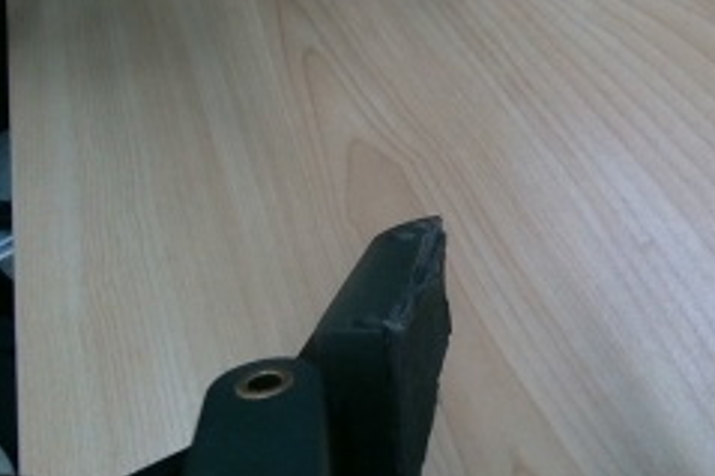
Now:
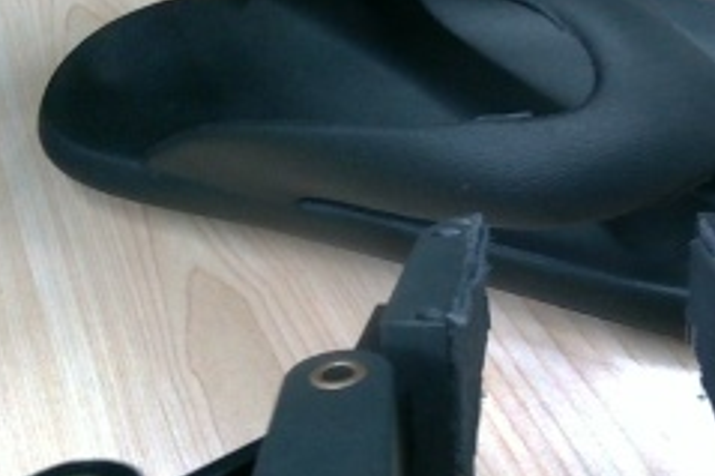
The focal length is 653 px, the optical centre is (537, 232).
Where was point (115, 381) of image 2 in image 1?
[283, 225]
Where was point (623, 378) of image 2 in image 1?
out of view
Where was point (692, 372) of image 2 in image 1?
out of view
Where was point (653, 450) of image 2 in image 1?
out of view
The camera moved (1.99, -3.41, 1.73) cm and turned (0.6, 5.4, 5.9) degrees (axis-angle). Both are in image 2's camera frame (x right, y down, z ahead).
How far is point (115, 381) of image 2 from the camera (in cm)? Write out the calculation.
Same point in image 1: (283, 225)
Lens distortion: small
Without the rotation = (283, 225) rotated by (-0.6, -5.4, -5.9) degrees = (210, 262)
Parallax in y = 262 - 381 = -119 px
Pixels from centre = 262 - 232 = 30 px
Depth = (focal length * move down - pixels from centre * move ahead) / parallax = (653 * (-3.41) - 30 * 1.73) / (-119) = (-2226.73 - 51.9) / (-119) = -2278.63 / (-119) = 19.1 cm
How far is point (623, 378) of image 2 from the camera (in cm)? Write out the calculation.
Same point in image 1: out of view, so can't triangulate
Estimated depth ~ 16.5 cm
